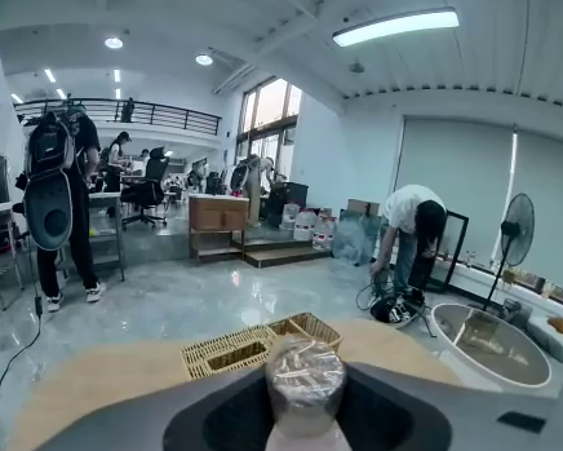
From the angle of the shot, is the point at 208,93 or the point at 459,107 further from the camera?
the point at 208,93

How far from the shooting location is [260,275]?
2172 mm

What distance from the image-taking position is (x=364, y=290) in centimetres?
207.0

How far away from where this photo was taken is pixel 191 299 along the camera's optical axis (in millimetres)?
1545

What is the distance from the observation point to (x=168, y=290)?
1.65 meters

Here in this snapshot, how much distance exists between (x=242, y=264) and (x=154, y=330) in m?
1.42

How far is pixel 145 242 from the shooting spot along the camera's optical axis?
2215 millimetres

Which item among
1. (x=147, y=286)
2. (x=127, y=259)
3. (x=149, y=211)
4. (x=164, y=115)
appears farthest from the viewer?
(x=164, y=115)

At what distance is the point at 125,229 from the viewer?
2447mm

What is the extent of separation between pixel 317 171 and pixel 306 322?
13.978ft

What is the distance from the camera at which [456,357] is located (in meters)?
0.43

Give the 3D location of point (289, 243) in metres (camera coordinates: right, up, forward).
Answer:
(0.134, -0.292, 3.172)

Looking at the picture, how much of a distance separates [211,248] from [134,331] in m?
1.54

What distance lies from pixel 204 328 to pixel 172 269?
3.898 feet

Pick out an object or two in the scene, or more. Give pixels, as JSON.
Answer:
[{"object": "small container", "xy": [305, 376]}]

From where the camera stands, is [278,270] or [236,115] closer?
[278,270]

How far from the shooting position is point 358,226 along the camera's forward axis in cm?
298.7

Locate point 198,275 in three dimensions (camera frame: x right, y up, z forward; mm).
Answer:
(-912, -519, 2007)
